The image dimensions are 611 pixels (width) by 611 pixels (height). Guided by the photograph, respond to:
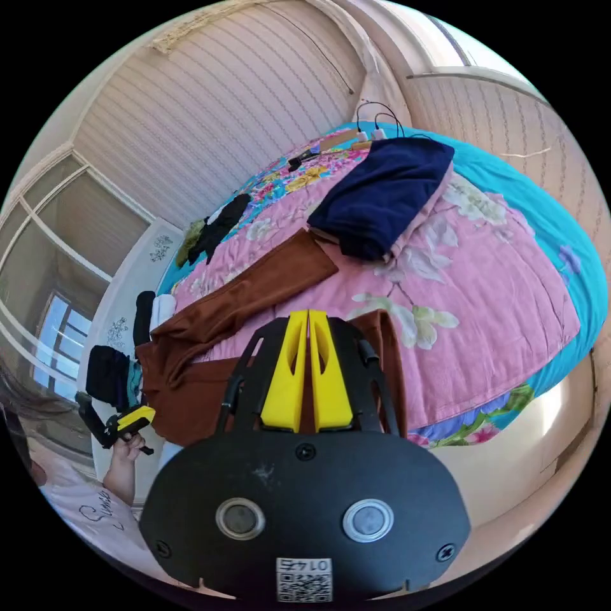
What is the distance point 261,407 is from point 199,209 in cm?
205.5

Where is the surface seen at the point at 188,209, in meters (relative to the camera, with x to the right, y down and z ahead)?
(-1.202, -1.056, 1.400)

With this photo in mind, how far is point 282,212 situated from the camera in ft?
1.75

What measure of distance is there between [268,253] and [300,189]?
1.163 ft

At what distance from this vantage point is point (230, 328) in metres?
0.39

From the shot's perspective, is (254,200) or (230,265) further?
(254,200)

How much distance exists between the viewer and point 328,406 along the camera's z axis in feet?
0.21

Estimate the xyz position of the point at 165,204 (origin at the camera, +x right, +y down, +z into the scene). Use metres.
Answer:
(-1.444, -1.104, 1.272)

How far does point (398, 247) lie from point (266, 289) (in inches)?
10.65

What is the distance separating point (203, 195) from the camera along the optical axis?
132.7 cm

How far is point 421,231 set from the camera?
9.75 inches

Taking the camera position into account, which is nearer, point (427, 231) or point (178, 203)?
point (427, 231)

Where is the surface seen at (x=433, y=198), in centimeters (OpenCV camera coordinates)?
(22.6, -20.3, 23.0)

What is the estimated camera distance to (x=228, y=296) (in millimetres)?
421

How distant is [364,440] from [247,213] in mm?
976

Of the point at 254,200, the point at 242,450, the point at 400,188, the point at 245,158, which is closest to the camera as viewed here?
the point at 242,450

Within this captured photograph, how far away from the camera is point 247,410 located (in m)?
0.06

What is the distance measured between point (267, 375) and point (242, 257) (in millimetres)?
552

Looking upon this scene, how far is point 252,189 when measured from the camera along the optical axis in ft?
3.21

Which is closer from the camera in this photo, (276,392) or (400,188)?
(276,392)

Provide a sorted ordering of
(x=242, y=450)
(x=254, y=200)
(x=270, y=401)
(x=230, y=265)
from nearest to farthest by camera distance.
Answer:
(x=242, y=450)
(x=270, y=401)
(x=230, y=265)
(x=254, y=200)

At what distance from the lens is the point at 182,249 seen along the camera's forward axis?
1.12m

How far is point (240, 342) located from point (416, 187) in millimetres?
437
